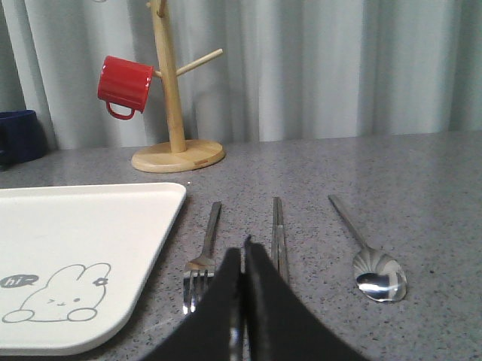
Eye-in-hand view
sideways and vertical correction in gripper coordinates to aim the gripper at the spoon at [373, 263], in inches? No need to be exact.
Right by 4 inches, down by 4 inches.

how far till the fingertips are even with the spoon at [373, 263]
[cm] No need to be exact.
15 centimeters.

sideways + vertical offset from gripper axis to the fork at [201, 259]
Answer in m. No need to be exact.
Left by 0.03 meters, down by 0.10 meters.

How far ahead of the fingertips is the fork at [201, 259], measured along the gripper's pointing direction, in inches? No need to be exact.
6 inches.

